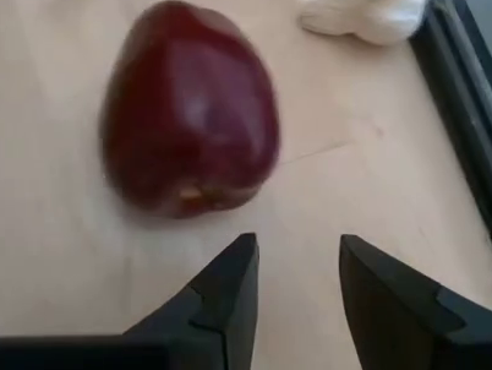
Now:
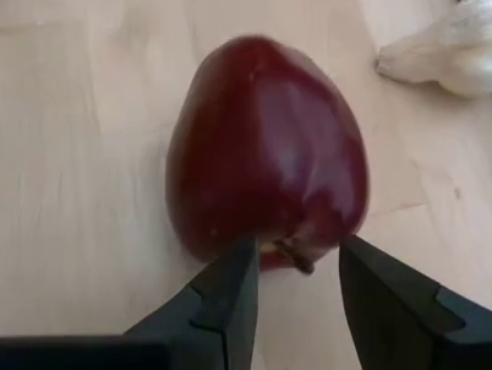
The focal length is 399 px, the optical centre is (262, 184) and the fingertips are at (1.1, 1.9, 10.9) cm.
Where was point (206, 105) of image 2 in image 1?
[127, 69]
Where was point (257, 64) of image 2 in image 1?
[172, 28]
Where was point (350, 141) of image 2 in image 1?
[262, 93]
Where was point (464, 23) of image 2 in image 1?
out of view
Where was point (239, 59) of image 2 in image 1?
[156, 24]
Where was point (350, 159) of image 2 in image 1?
[261, 110]
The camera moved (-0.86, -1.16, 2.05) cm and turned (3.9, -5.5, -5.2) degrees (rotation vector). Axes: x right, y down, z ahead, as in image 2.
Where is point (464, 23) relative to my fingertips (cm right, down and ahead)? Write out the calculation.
Same point in image 1: out of view, so can't triangulate
Depth ≈ 17.9 cm
Right of the camera ≈ 9.2 cm
Down from the camera ≈ -7.3 cm
From the fingertips = (right, down, depth) − fingertips = (9.2, -7.3, 17.9) − (1.1, 1.9, 10.9) = (8.1, -9.2, 7.0) cm
Would closing now pinch that exact spot? no
